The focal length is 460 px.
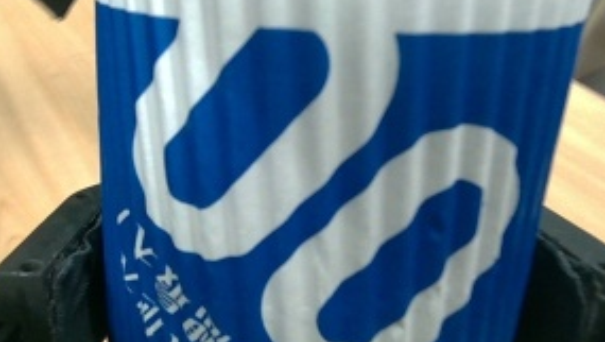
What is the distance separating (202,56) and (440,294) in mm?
38

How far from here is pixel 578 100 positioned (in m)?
0.43

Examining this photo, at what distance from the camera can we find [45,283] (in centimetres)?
6.0

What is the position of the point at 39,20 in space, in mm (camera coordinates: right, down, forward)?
(-241, -139, 400)

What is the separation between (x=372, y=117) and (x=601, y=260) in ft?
0.15

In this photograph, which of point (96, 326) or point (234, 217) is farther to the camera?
point (96, 326)

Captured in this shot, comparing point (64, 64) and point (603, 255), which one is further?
point (64, 64)

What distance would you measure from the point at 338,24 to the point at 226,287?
0.102 ft

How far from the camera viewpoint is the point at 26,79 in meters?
0.34

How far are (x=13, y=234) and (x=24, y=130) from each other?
0.297 feet

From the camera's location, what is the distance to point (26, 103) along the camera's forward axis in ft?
1.05

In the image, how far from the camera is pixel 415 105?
0.155 feet

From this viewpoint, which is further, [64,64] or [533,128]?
[64,64]

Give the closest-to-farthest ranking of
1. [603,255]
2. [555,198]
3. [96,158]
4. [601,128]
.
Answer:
[603,255]
[96,158]
[555,198]
[601,128]

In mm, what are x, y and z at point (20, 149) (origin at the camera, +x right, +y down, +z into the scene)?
(-187, -14, 288)

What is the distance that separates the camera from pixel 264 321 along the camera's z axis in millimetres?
53

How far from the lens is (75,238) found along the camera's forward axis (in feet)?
0.23

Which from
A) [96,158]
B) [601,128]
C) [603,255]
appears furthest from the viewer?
[601,128]

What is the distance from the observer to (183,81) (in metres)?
0.05

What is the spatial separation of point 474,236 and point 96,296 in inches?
2.29

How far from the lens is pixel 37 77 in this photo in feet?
1.12

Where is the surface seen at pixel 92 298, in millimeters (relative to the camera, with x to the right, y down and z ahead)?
(-34, 21, 71)

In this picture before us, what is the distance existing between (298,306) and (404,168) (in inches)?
0.76
